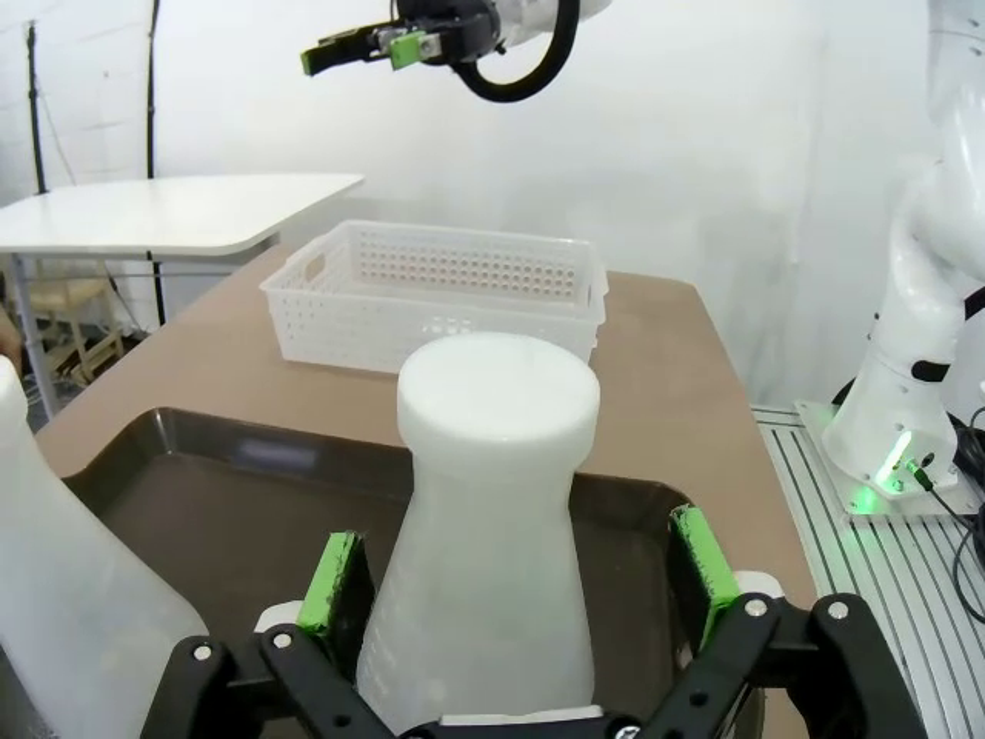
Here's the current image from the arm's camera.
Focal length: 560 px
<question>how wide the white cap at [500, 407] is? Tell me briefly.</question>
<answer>Roughly 4 cm.</answer>
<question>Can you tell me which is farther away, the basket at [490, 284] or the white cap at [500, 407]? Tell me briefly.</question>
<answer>Probably the basket.</answer>
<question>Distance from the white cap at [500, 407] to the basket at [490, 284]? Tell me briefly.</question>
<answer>Somewhere around 51 cm.</answer>
